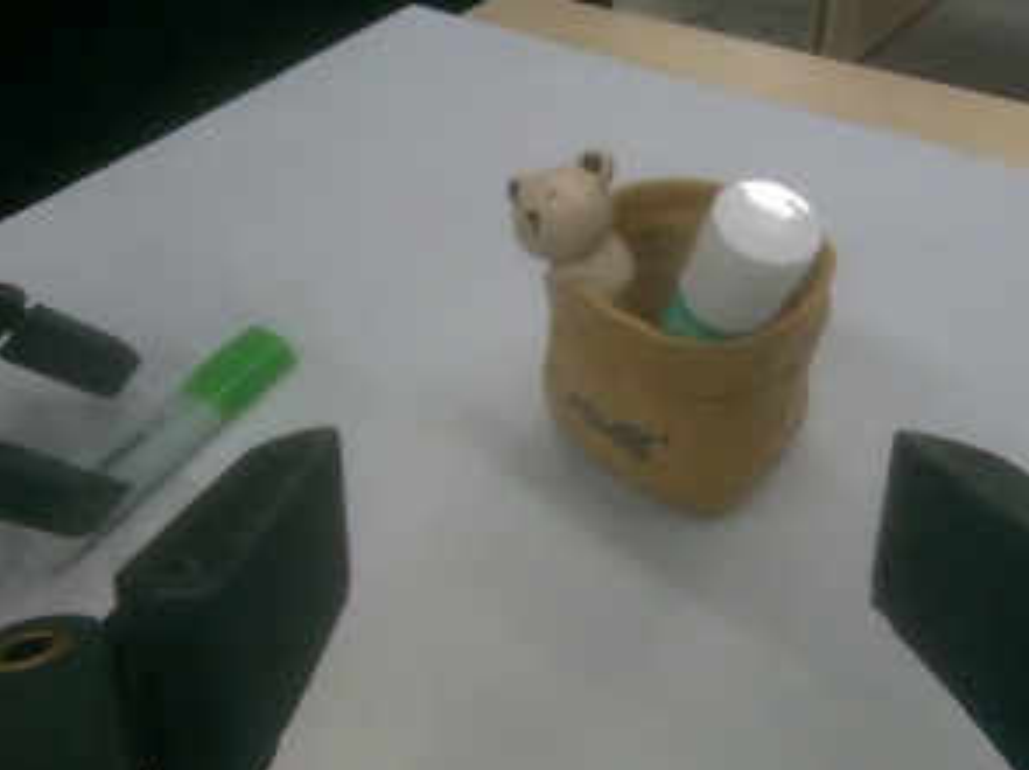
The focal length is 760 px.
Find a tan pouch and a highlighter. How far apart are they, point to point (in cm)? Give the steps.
Tan pouch: pixel (687, 397), depth ≈ 20.2 cm
Highlighter: pixel (176, 425), depth ≈ 28.3 cm
Gap in the image plane ≈ 17.5 cm
Depth gap = 28.3 - 20.2 = 8.1 cm
Total distance = √(gap in the image plane² + depth gap²) = √(17.5² + 8.1²) = 19.3 cm
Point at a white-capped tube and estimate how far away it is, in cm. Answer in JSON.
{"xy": [747, 246], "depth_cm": 16.4}
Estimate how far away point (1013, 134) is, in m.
0.396
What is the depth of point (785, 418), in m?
0.223
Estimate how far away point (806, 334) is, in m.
0.195
